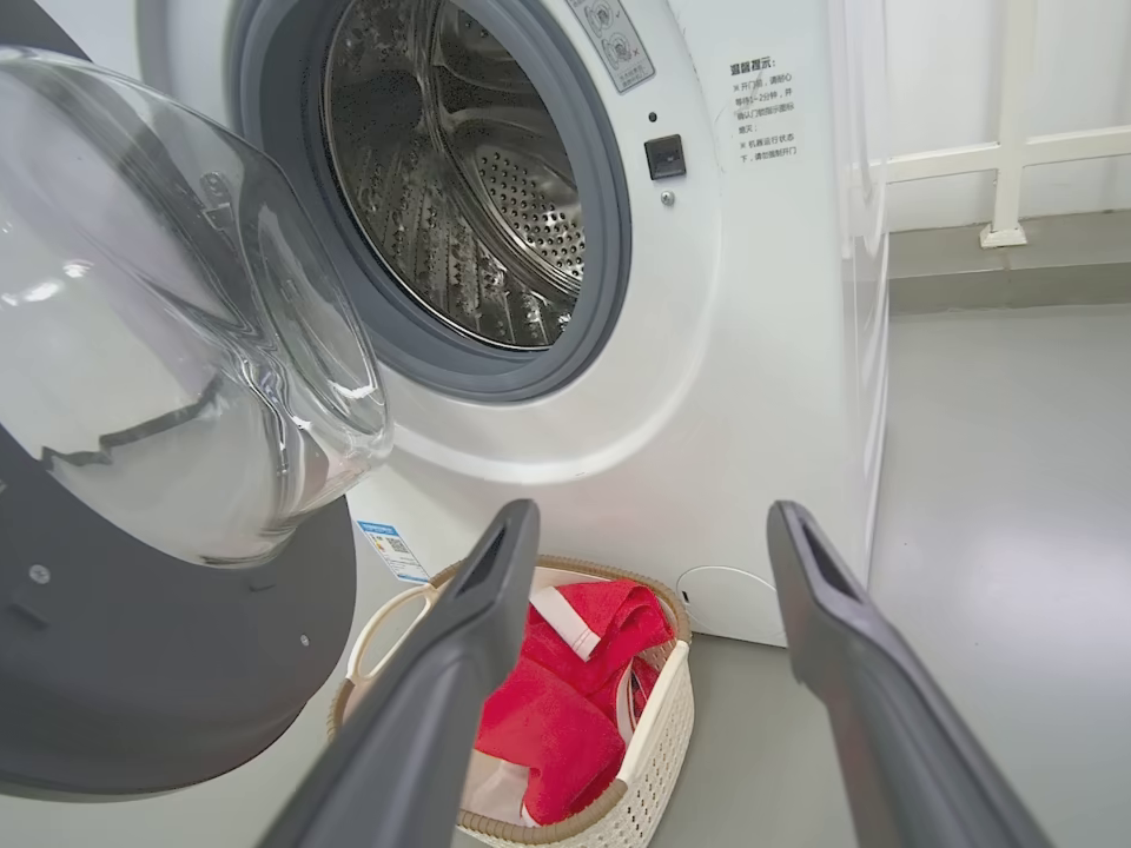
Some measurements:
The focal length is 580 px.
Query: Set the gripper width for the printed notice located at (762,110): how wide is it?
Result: That'd be about 3.1 cm.
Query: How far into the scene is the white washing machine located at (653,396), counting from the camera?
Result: About 43.0 cm from the camera.
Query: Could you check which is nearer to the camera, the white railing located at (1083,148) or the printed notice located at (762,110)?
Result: Looks like the printed notice.
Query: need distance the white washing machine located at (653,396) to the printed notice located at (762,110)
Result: Somewhere around 20.6 cm.
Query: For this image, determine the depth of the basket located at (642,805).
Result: Somewhere near 38.6 cm.
